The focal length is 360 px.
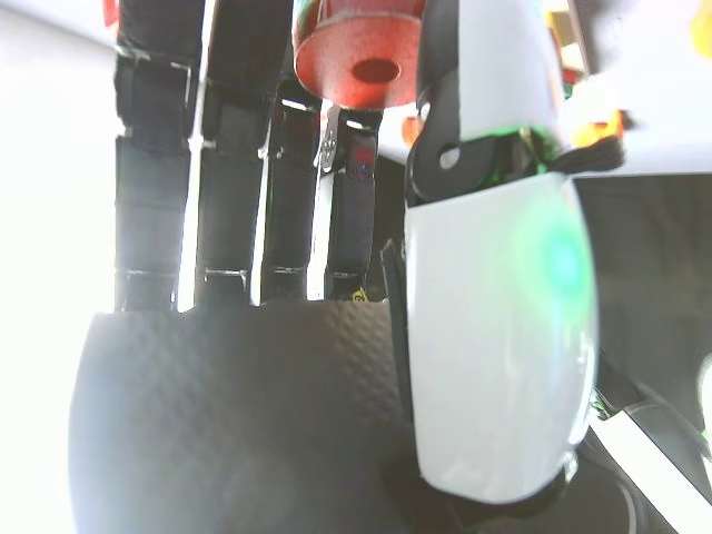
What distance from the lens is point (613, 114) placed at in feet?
1.037

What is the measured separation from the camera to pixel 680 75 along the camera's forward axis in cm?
24.4

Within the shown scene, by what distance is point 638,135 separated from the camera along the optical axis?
1.222 ft

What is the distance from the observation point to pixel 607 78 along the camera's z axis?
10.05 inches

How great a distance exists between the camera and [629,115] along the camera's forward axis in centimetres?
32.2

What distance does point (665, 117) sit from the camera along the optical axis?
12.61 inches

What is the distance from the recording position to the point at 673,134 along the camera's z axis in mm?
362

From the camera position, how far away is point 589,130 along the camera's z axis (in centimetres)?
34.4

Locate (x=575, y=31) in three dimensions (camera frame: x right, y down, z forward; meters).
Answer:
(0.119, -0.135, 0.187)

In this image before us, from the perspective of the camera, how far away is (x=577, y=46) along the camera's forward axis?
19.9 cm
